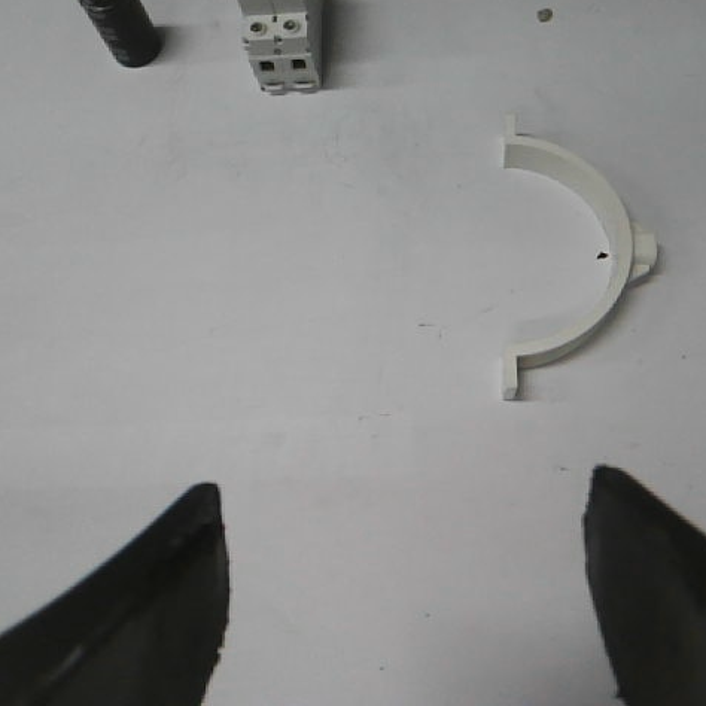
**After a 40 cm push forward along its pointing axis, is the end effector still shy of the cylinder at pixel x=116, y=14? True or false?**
False.

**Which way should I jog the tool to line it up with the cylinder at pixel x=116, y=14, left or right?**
Left.

